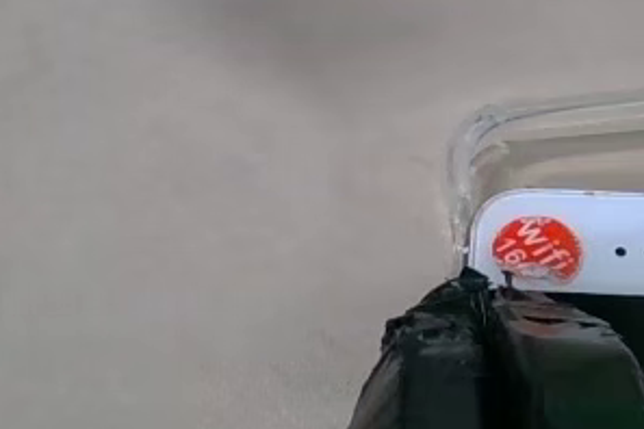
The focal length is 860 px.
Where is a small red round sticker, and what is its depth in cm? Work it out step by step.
Pixel: (532, 248)
Endpoints: (493, 249), (582, 249)
Span in pixels = 582 - 493 = 89 px
Physical span ≈ 1.2 cm
Distance from the camera = focal length · physical span / span in pixels = 860 · 1.2 / 89 = 11.6 cm
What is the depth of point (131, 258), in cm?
12.6
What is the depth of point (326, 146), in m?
0.129
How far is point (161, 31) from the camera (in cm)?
14.6
